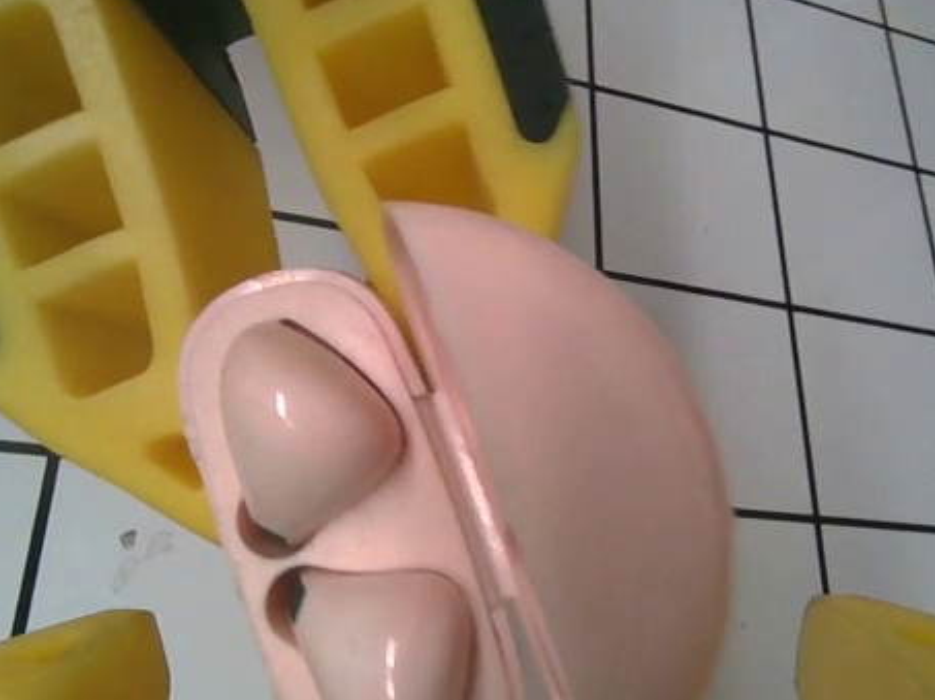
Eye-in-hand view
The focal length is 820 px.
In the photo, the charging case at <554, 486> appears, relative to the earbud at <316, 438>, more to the right.
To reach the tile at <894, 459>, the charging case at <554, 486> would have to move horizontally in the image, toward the right.
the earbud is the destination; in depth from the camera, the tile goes closer
